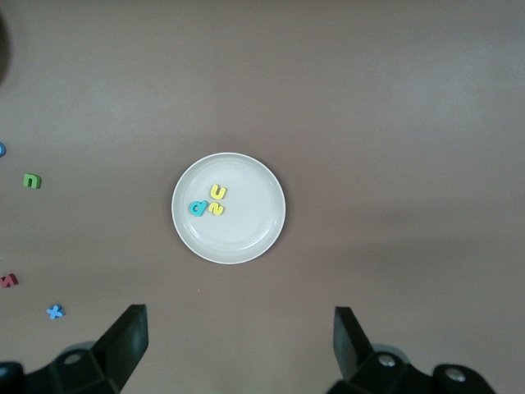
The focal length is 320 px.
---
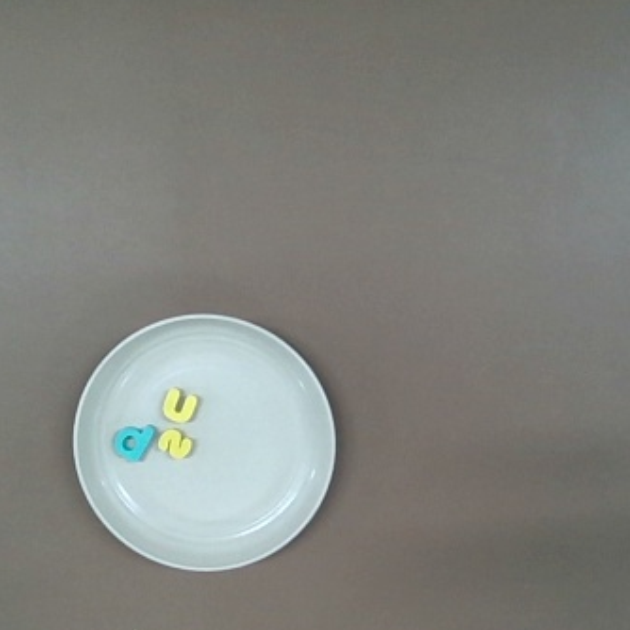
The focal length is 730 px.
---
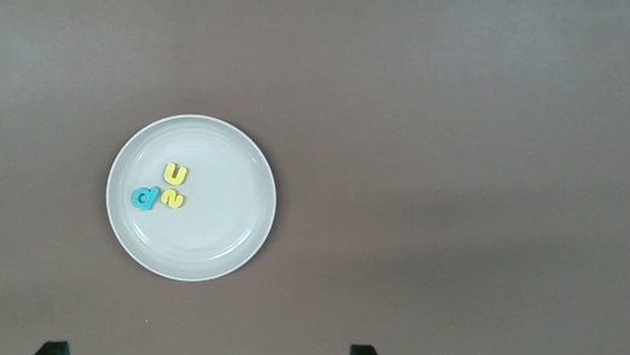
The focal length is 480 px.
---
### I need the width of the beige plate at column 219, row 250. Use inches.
7.9 in.

